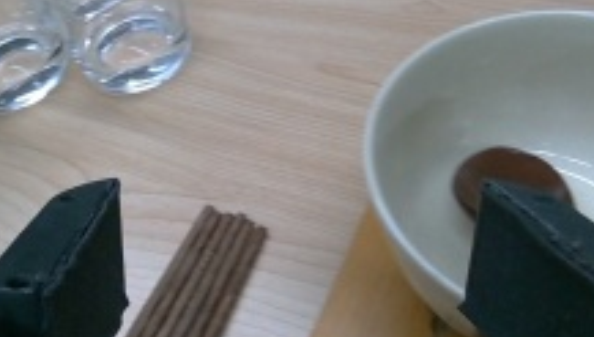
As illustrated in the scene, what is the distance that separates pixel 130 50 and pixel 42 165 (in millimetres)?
74

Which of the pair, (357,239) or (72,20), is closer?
(357,239)

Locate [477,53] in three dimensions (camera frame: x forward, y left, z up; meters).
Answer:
(0.217, -0.063, 0.041)

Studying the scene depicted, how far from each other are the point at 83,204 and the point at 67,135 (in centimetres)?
23.3

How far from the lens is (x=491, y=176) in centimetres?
22.2

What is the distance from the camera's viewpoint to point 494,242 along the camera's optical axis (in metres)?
0.097

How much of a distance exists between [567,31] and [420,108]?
56 millimetres

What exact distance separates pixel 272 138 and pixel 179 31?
83 millimetres

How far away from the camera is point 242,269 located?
24.1 centimetres

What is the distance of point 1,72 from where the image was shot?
0.997ft

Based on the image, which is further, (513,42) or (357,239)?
(357,239)

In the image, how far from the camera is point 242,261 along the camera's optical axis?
0.245 meters

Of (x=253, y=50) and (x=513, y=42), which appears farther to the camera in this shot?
(x=253, y=50)

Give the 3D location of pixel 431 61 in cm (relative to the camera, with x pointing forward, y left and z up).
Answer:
(21.1, -4.6, 3.7)

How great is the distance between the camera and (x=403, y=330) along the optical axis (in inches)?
8.59

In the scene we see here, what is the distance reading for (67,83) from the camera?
0.329 metres

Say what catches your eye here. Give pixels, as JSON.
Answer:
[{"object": "brown wooden spoon", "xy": [505, 173]}]

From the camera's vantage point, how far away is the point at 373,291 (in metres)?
0.228
